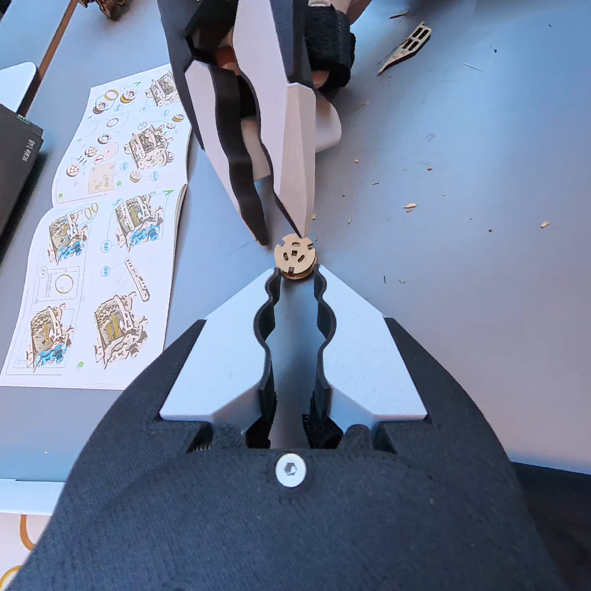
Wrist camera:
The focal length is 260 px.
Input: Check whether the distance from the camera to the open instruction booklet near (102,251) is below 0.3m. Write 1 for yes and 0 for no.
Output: 1
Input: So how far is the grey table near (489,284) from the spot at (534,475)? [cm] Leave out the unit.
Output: 8.2
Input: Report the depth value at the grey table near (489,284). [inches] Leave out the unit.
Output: 5.1
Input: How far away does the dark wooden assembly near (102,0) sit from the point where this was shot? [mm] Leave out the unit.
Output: 292
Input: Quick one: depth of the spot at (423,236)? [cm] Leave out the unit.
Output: 14.6
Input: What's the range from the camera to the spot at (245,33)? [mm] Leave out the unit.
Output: 109
